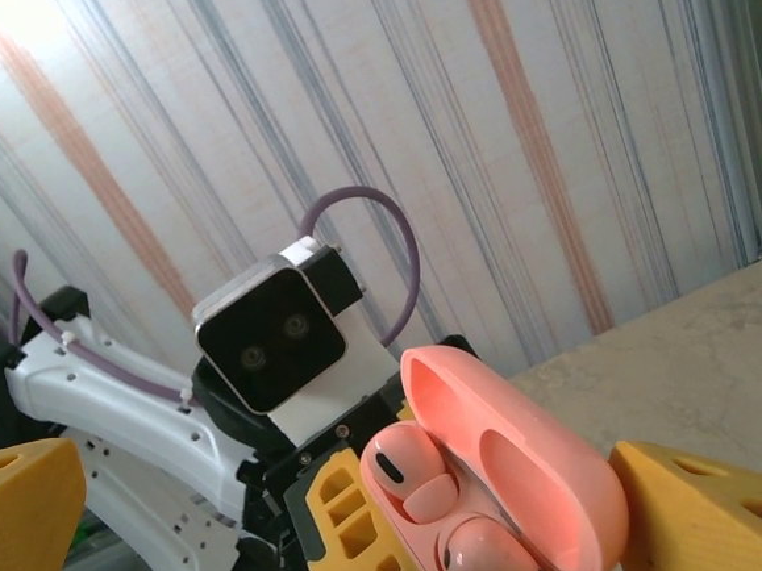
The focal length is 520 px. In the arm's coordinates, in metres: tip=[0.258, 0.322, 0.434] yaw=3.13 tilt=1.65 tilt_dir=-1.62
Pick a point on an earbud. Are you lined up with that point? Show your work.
Earbud: pixel (407, 465)
Going straight down, the gripper lands at: (404, 561)
Error right in the picture ≈ 0.008 m
Error up in the picture ≈ 0.010 m
Picture right, in the arm's axes = (cos(yaw), sin(yaw)) = (cos(3.13), sin(3.13)) = (-1.000, 0.012)
Picture up, in the arm's axes = (-sin(yaw), cos(yaw)) = (-0.012, -1.000)
Move = error right × picture right + error up × picture up = 0.008 × (-1.000, 0.012) + 0.010 × (-0.012, -1.000) = (-0.008, -0.010) m
Target = tip + move = (0.258, 0.322) + (-0.008, -0.010) = (0.250, 0.312) m
Distance to move = √((-0.008)² + (-0.010)²) = 0.013 m
Lined up (within 0.02 m)? 0.013 < 0.02, so yes
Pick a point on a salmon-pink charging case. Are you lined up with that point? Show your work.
Salmon-pink charging case: pixel (527, 471)
Going straight down, the gripper lands at: (404, 561)
Error right in the picture ≈ 0.029 m
Error up in the picture ≈ -0.005 m (measured parallel to the ground, though from here the point appears above the landing spot)
Picture right, in the arm's axes = (cos(yaw), sin(yaw)) = (cos(3.13), sin(3.13)) = (-1.000, 0.012)
Picture up, in the arm's axes = (-sin(yaw), cos(yaw)) = (-0.012, -1.000)
Move = error right × picture right + error up × picture up = 0.029 × (-1.000, 0.012) + (-0.005) × (-0.012, -1.000) = (-0.029, 0.005) m
Target = tip + move = (0.258, 0.322) + (-0.029, 0.005) = (0.229, 0.327) m
Distance to move = √((-0.029)² + 0.005²) = 0.029 m
Lined up (within 0.02 m)? 0.029 ≥ 0.02, so no
